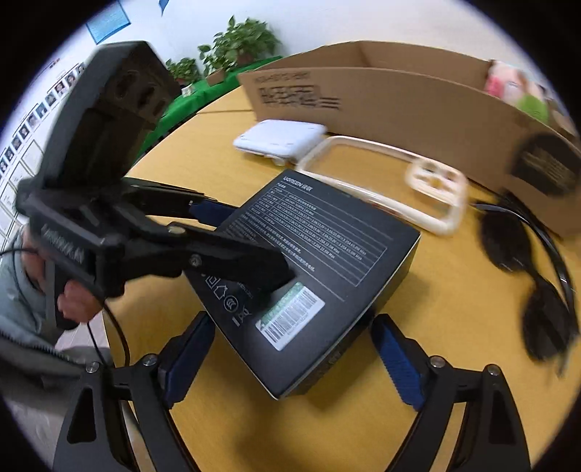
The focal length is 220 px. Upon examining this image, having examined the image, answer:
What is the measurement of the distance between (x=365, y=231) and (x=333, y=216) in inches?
0.80

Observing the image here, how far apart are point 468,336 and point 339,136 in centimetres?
20.7

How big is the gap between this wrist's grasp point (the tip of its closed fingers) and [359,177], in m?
0.12

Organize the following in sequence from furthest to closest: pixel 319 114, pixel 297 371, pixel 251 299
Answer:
pixel 319 114 → pixel 251 299 → pixel 297 371

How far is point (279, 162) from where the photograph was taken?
0.698 ft

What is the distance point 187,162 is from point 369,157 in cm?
26.1

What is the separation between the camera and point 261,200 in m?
0.14

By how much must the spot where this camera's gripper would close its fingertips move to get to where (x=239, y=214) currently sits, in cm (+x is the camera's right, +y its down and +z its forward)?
(-3.5, -6.1, 1.4)

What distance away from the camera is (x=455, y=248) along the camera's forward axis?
122 mm

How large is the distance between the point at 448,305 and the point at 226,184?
0.728 ft

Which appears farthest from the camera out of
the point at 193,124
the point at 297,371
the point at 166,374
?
the point at 193,124

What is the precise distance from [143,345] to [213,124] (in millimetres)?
388

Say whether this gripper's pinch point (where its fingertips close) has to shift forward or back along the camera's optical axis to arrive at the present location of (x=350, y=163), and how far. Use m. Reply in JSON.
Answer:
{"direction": "forward", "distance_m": 0.051}

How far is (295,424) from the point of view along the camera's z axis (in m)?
0.10

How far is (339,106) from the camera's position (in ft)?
0.69

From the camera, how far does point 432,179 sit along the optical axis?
0.15 m

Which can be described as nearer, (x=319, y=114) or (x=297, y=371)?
(x=297, y=371)

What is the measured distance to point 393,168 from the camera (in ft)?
0.55

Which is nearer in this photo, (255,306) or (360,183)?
(255,306)

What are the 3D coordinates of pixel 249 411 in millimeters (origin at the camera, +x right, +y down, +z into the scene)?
(-25, 94, 105)

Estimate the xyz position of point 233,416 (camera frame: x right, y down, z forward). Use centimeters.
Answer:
(-3.5, 10.0, 10.5)

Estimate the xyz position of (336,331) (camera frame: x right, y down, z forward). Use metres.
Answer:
(0.019, 0.035, 0.092)

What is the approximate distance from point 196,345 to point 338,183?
148 mm

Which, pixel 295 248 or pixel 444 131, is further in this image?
pixel 444 131

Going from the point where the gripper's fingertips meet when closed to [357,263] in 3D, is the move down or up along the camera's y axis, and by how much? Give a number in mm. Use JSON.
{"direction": "up", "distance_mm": 31}

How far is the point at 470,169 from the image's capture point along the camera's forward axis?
14.9cm

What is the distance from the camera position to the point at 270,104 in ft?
0.92
